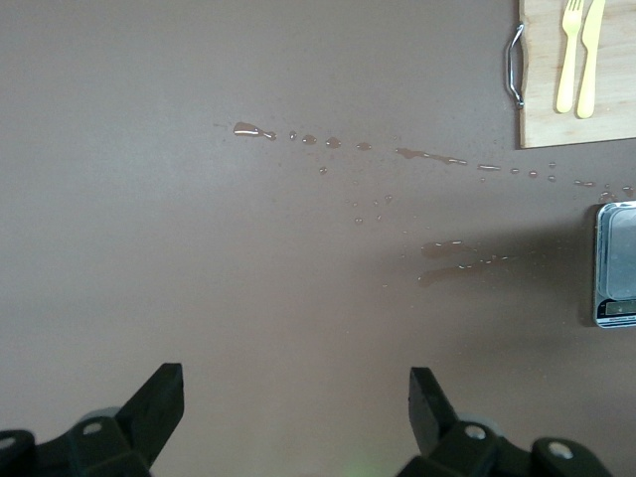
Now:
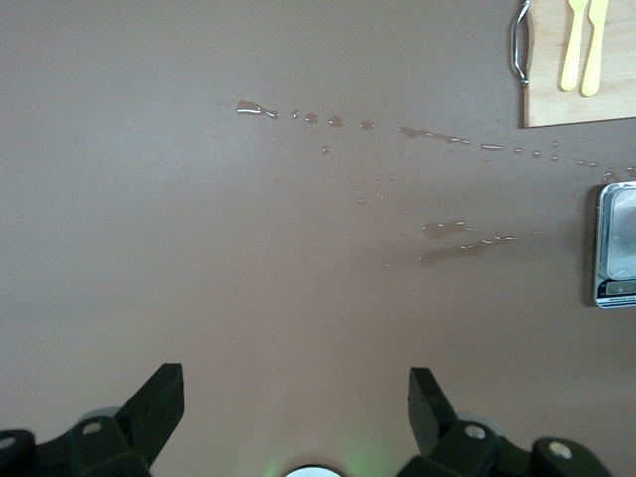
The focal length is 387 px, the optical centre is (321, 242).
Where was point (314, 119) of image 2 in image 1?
[311, 140]
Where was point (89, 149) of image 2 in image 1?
[87, 170]
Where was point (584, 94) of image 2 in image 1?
[579, 116]
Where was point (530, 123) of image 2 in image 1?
[526, 144]
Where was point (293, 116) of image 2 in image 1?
[290, 137]
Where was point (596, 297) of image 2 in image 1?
[596, 317]
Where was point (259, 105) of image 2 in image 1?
[257, 127]
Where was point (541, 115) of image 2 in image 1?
[537, 136]
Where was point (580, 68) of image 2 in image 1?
[575, 90]
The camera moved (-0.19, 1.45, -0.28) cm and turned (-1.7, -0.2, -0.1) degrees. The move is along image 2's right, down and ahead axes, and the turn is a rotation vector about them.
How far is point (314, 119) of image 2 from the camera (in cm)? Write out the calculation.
In image 1: (311, 140)
Lens distortion: small
Corrected for the turn = (311, 140) rotated by (1.7, 0.2, 0.1) degrees = (312, 128)
Parallax in y = 128 - 119 = 9 px, too small to triangulate
Depth ~ 57.9 cm
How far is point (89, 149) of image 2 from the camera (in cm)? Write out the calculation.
In image 1: (87, 170)
Lens distortion: small
Corrected for the turn = (87, 170) rotated by (1.7, 0.2, 0.1) degrees = (88, 158)
Parallax in y = 158 - 149 = 9 px, too small to triangulate
Depth ~ 58.7 cm
